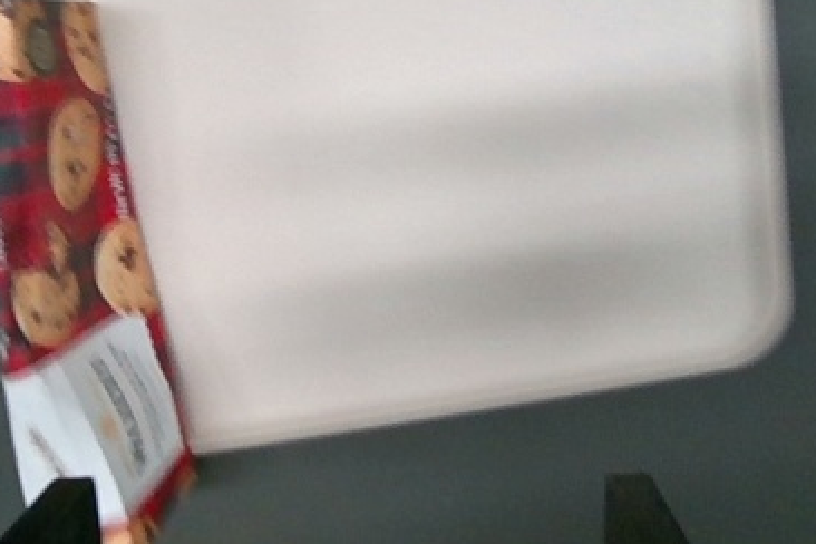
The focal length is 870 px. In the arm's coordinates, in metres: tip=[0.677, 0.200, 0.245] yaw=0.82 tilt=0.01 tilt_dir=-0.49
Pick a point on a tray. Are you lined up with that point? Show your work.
Tray: at (451, 94)
Spot straight below the gripper: (379, 212)
Error right in the picture ≈ 0.035 m
Error up in the picture ≈ 0.057 m
Picture right, in the arm's axes = (cos(yaw), sin(yaw)) = (cos(0.82), sin(0.82)) = (0.682, 0.731)
Picture up, in the arm's axes = (-sin(yaw), cos(yaw)) = (-0.731, 0.682)
Move = error right * picture right + error up * picture up = 0.035 * (0.682, 0.731) + 0.057 * (-0.731, 0.682) = (-0.018, 0.064) m
Target = tip + move = (0.677, 0.200) + (-0.018, 0.064) = (0.659, 0.264) m
Distance to move = sqrt((-0.018)^2 + 0.064^2) = 0.066 m
Lined up (within 0.02 m)? 0.066 >= 0.02, so no
